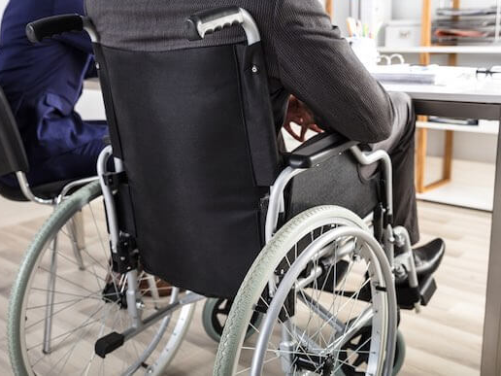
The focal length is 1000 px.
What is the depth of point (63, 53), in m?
3.224
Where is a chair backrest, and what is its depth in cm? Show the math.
Position in the image: (192, 157)
Edges: (177, 51), (212, 295)
Apparent span = √((212 − 177)² + (295 − 51)²) = 246 px
Physical span ≈ 58.1 cm
Distance = focal length × physical span ÷ apparent span = 1000 × 58.1 ÷ 246 = 236.2 cm
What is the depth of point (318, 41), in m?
2.233
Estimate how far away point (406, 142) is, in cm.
284.6
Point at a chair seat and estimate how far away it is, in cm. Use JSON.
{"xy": [36, 189], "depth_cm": 315.5}
